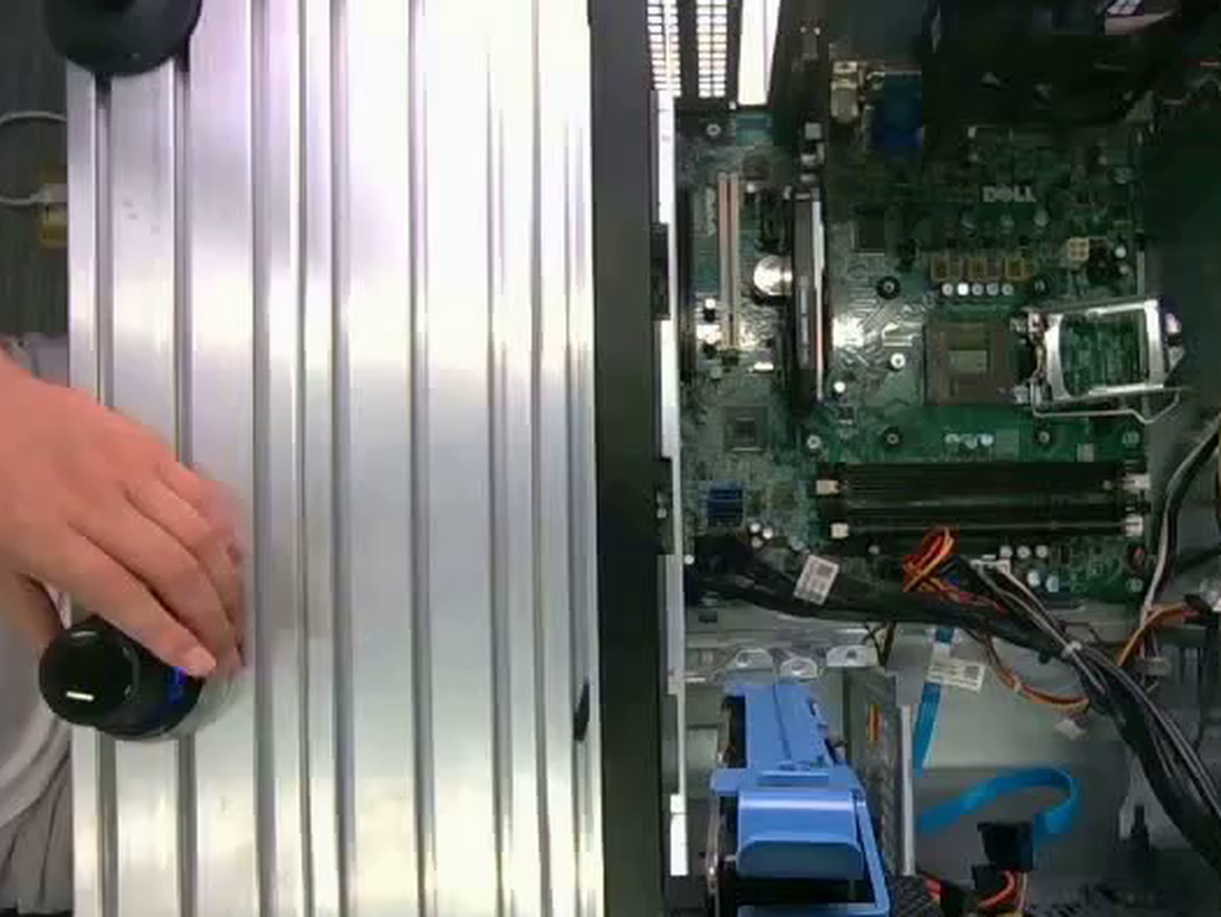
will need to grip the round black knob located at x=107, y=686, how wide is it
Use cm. approx. 4.2 cm
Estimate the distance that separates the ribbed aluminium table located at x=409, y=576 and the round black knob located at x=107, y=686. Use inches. approx. 5.4 in
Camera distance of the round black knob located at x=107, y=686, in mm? approx. 407 mm
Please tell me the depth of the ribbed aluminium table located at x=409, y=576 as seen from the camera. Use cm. approx. 46.5 cm
